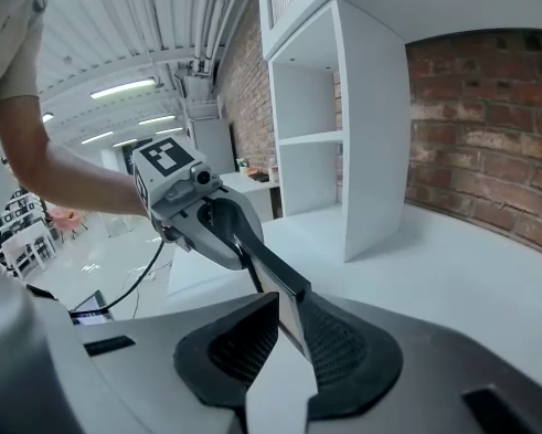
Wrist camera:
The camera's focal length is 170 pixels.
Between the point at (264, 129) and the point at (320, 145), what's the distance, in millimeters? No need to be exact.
959mm
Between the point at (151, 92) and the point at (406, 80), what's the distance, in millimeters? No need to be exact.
5083mm
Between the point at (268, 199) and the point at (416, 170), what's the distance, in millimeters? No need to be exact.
942mm
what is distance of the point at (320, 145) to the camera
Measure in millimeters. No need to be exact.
512mm
